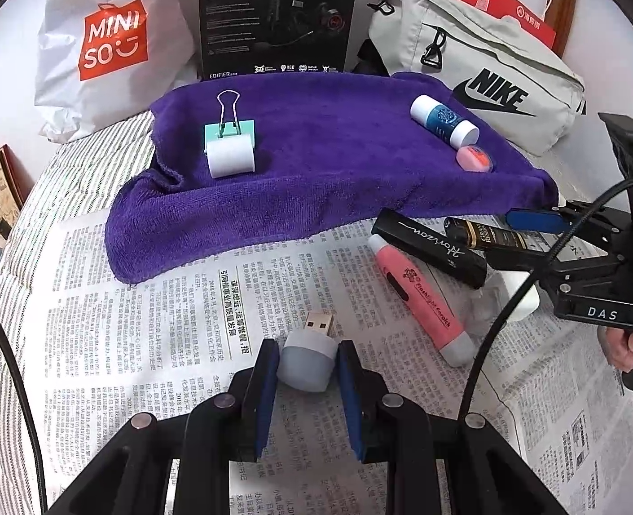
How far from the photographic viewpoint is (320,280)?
15.0cm

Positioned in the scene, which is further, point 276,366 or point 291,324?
point 291,324

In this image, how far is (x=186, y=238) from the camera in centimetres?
13.8

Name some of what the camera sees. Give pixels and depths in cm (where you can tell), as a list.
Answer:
- white Miniso bag [104, 47]
- grey Nike bag [477, 70]: 26.9 cm
- striped cover [86, 160]: 21.4 cm
- small white USB plug light [309, 357]: 10.5 cm
- black Edifier box [275, 20]
- newspaper [140, 326]: 12.1 cm

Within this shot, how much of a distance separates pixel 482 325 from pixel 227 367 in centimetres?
14.3

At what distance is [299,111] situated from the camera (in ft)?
0.856

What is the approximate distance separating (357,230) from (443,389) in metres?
0.107

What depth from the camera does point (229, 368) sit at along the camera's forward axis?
11.5 centimetres

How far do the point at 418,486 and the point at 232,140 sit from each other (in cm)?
20.0

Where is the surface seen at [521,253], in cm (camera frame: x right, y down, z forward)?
(13.6, -0.6, 14.6)

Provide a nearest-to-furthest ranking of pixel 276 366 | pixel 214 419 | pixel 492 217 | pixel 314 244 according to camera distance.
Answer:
pixel 214 419, pixel 276 366, pixel 314 244, pixel 492 217

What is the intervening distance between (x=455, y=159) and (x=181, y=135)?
252mm

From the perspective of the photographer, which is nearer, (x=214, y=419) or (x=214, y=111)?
(x=214, y=419)

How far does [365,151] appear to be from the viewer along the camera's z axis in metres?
0.223

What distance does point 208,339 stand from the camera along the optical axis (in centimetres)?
12.3

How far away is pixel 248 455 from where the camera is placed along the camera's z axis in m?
0.058

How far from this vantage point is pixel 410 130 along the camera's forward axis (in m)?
0.263

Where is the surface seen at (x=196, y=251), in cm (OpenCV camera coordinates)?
(-6.7, -0.4, 14.5)
